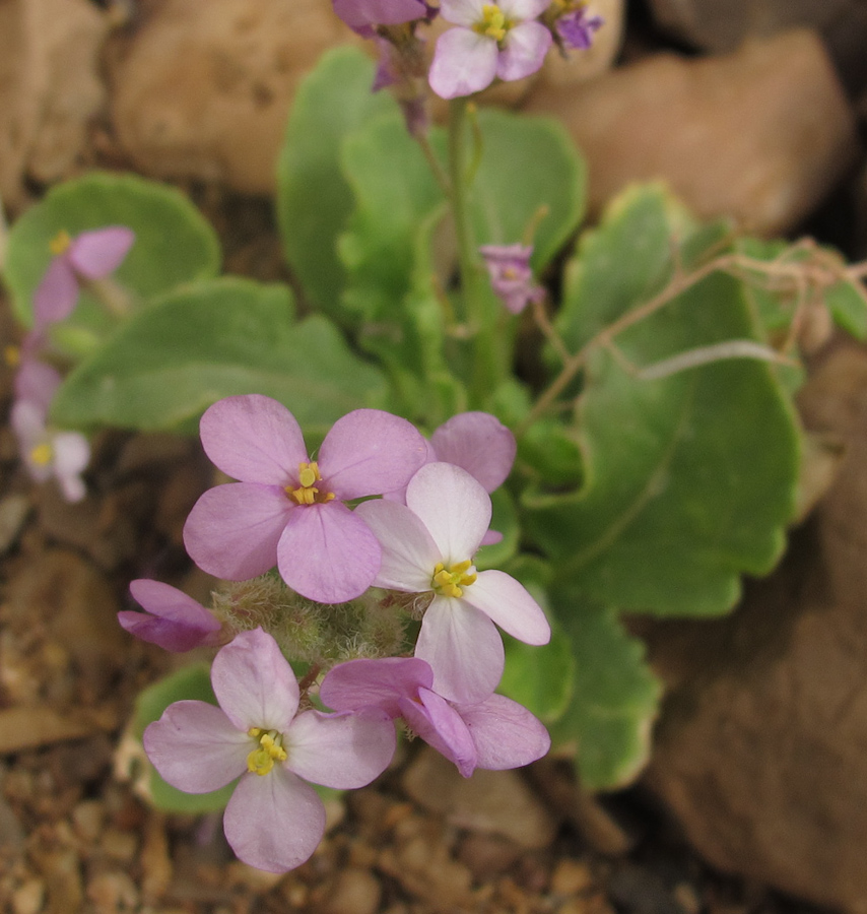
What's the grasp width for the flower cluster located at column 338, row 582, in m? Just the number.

0.034

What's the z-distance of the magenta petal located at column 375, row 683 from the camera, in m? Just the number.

0.101

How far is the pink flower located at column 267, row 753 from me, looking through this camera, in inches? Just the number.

4.1

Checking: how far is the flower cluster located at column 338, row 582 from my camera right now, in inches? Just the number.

4.0

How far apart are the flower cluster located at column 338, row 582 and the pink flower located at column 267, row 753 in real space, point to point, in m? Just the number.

0.014

